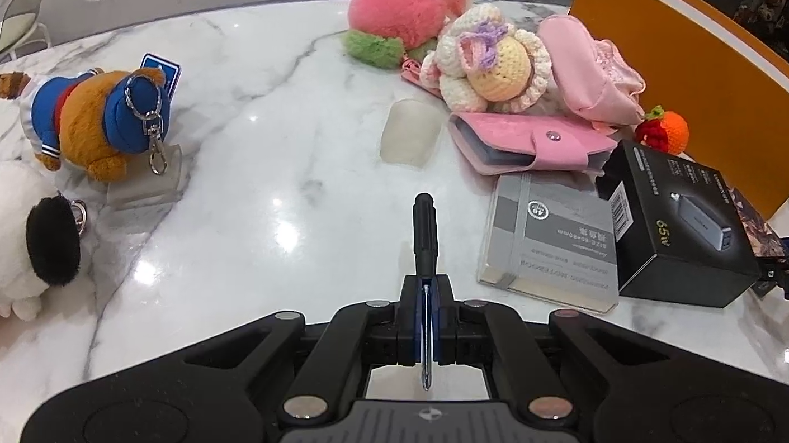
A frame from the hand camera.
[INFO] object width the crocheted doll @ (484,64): 8 centimetres
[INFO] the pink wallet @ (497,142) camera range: 25 centimetres
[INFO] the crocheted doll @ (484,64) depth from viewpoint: 27 centimetres
